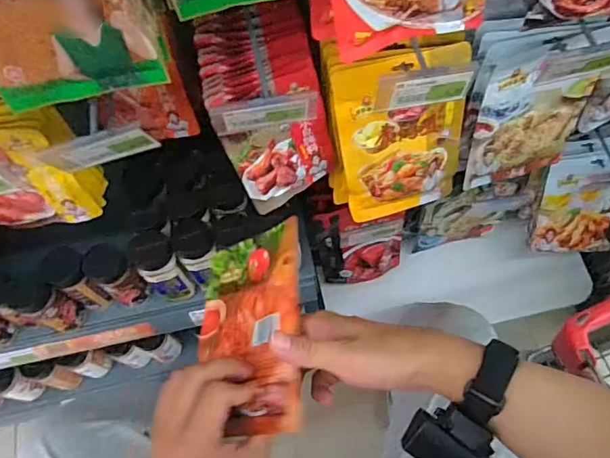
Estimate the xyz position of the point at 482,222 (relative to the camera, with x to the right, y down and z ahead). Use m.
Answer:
(0.360, -0.012, 0.953)

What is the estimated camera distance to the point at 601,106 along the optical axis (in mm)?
675

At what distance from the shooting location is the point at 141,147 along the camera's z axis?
482mm

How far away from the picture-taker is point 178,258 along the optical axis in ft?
2.25

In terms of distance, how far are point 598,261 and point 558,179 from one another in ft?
0.89

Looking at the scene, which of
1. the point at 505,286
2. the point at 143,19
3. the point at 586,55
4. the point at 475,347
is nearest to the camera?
the point at 475,347

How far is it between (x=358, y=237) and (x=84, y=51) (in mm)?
445

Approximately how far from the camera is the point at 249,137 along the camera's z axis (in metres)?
0.56

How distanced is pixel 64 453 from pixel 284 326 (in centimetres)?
32.7

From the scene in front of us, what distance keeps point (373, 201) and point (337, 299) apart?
63.8 centimetres

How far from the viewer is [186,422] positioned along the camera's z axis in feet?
1.12

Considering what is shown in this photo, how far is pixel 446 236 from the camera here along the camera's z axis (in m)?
0.94

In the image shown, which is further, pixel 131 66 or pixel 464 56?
pixel 464 56

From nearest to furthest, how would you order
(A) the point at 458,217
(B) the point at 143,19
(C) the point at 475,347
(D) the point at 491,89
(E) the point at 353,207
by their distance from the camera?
(C) the point at 475,347 < (B) the point at 143,19 < (D) the point at 491,89 < (E) the point at 353,207 < (A) the point at 458,217

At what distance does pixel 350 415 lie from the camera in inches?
37.63

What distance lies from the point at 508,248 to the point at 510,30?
70.9 centimetres

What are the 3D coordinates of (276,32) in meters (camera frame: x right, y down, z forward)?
(-0.029, -0.213, 0.539)

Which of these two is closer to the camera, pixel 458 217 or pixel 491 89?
pixel 491 89

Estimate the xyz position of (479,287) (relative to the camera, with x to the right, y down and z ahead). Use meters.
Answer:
(0.442, 0.147, 1.181)

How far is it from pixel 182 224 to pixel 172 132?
128mm

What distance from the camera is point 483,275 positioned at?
1171 millimetres

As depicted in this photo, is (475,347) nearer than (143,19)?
Yes

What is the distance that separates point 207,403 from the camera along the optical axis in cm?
34.4
